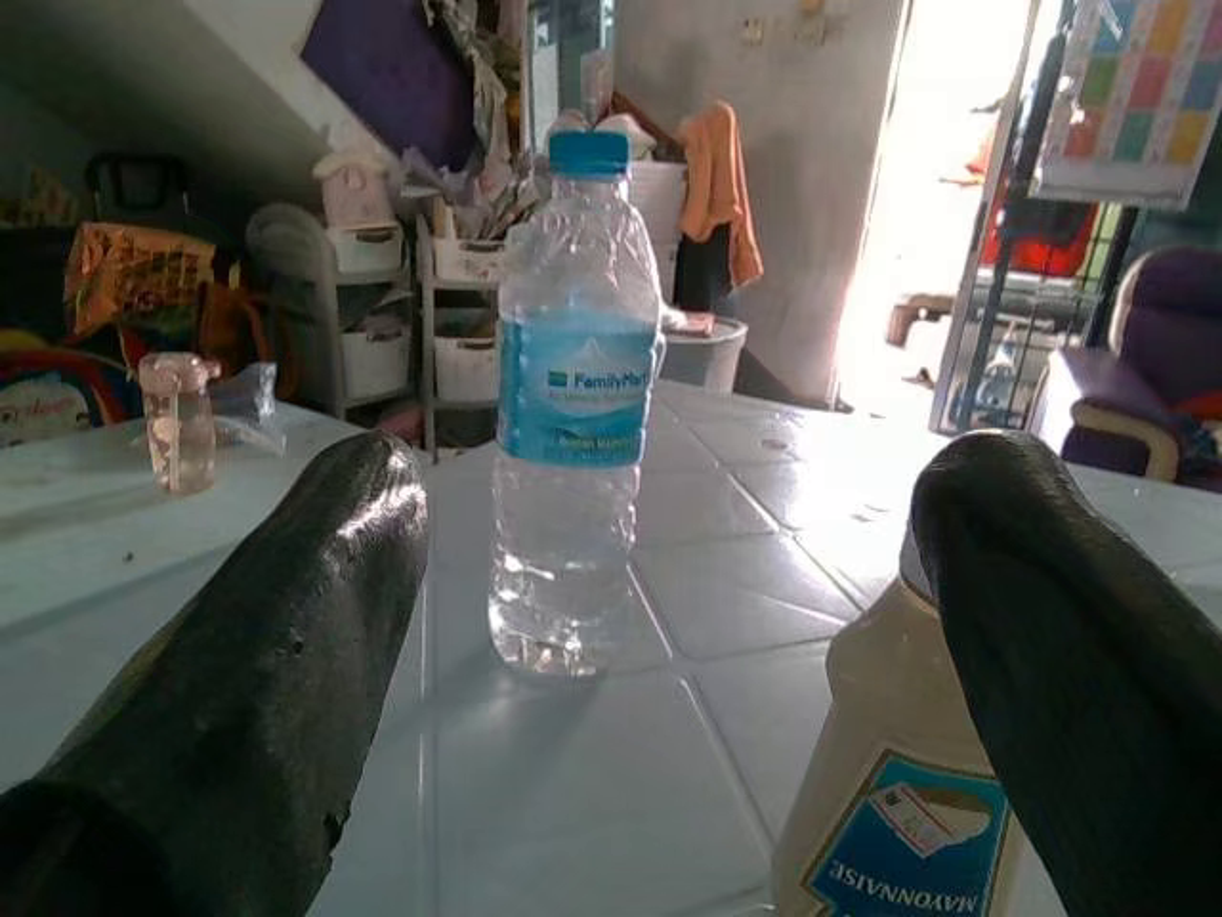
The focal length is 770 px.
<question>Compute the real length of the small bottle at (x=180, y=428). Round it.</question>
<answer>19 cm.</answer>
<question>Could you estimate how far the small bottle at (x=180, y=428) is from the camera? Round it.</question>
<answer>102 cm.</answer>
